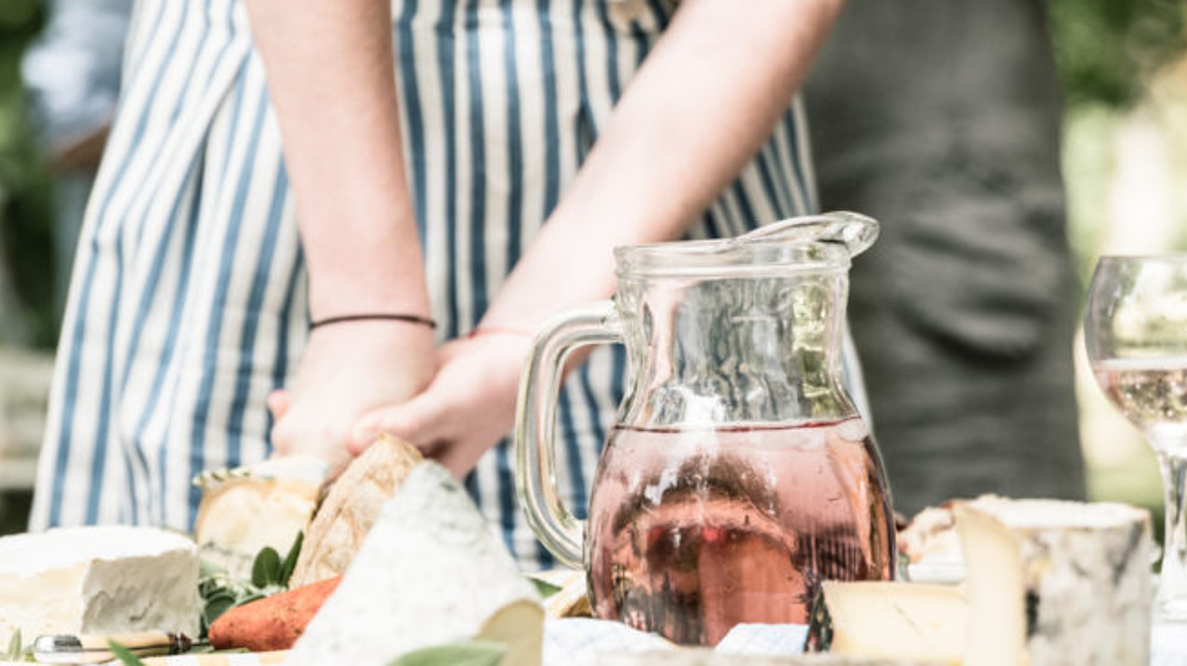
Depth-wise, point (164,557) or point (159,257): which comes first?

Point (164,557)

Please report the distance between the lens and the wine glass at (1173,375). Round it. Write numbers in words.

One hundred sixty-nine centimetres

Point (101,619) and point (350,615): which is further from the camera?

Point (101,619)

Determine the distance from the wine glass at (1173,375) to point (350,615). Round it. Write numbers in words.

Sixty-five centimetres

